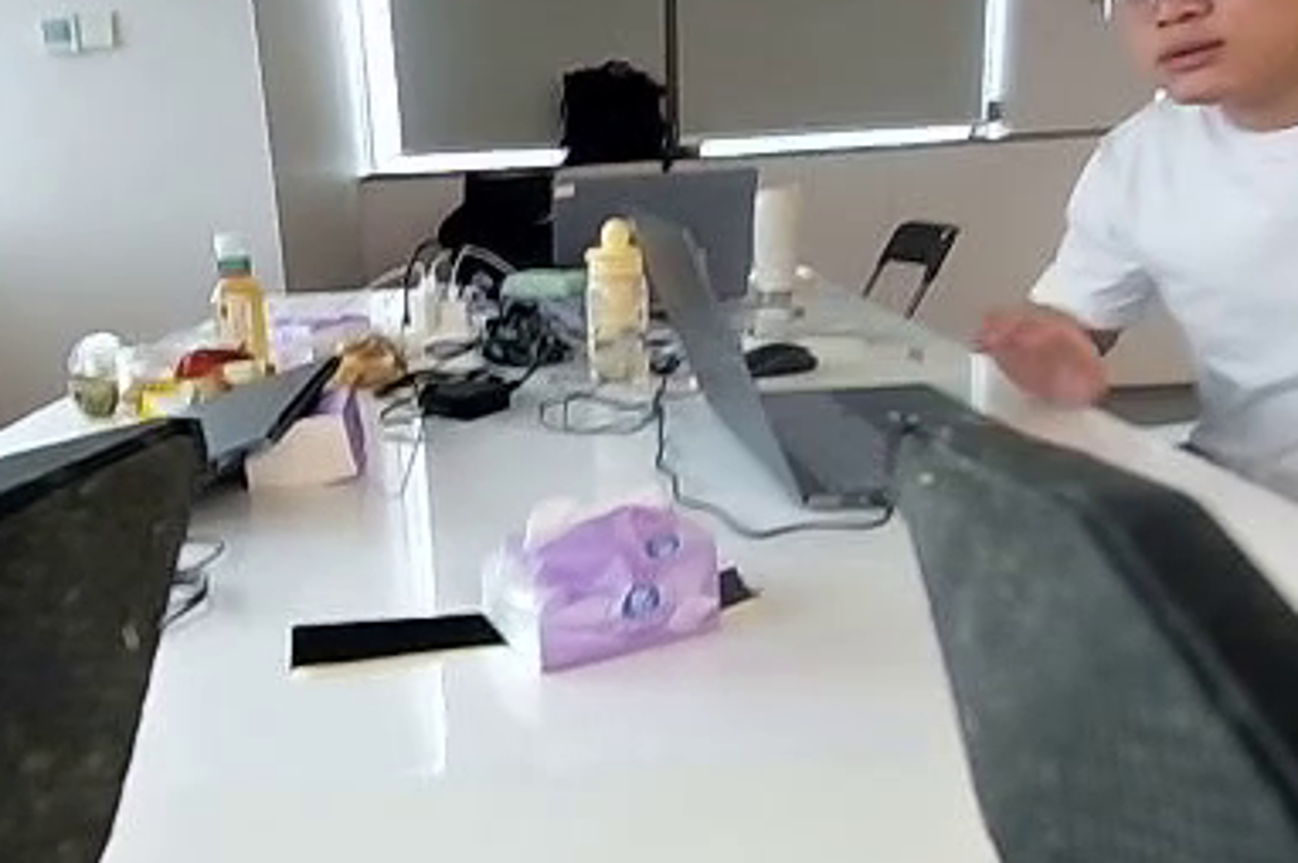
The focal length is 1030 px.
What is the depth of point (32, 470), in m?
0.080
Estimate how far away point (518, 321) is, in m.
1.325
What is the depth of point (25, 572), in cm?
7.2
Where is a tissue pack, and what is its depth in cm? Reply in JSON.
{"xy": [603, 579], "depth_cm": 56.7}
